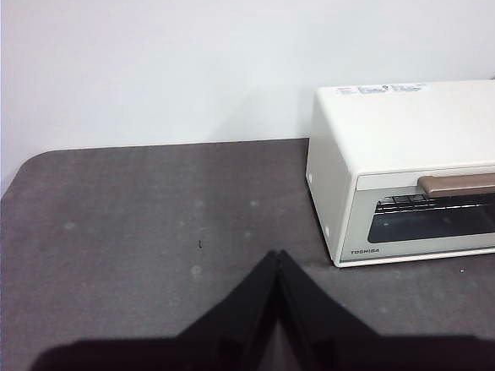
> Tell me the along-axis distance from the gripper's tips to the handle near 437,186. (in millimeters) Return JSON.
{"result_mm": 310}
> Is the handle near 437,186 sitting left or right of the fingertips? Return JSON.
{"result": "right"}
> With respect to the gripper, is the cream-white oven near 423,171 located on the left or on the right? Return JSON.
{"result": "right"}
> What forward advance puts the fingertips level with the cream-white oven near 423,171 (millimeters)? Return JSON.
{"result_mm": 322}
